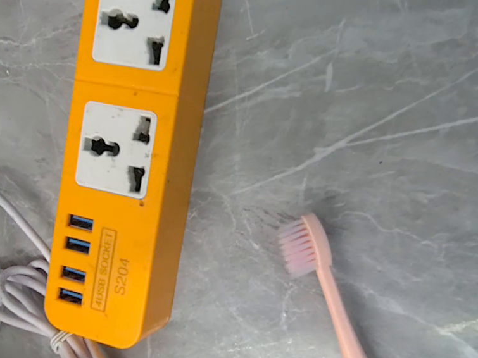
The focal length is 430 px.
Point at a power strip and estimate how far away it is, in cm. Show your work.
Pixel: (147, 41)
Opposite edges: (67, 133), (197, 150)
Apparent span = √((197 − 67)² + (150 − 133)²) = 131 px
Physical span ≈ 5.6 cm
Distance = focal length × physical span / apparent span = 430 × 5.6 / 131 = 18.4 cm
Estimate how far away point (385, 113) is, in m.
0.181
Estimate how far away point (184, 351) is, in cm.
21.1
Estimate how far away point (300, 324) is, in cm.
19.5
